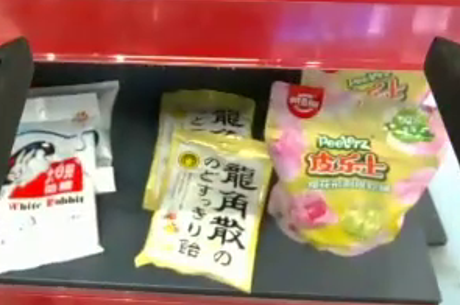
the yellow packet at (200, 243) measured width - 12 cm.
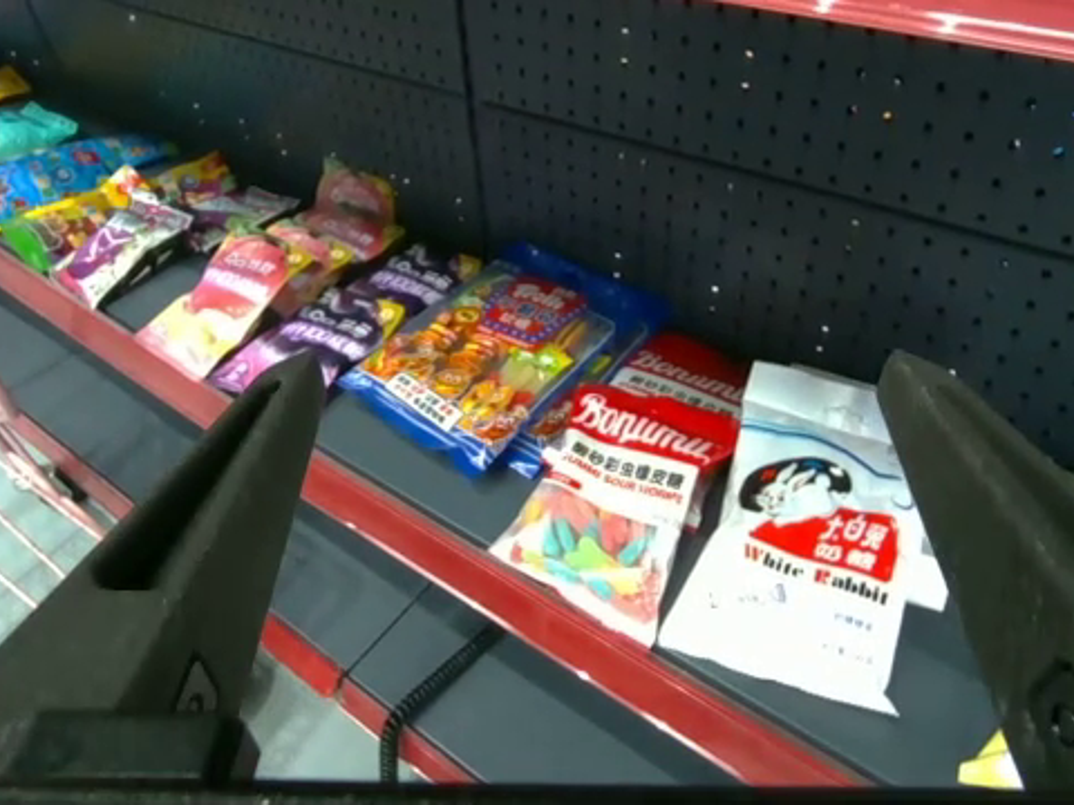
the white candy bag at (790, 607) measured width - 12 cm.
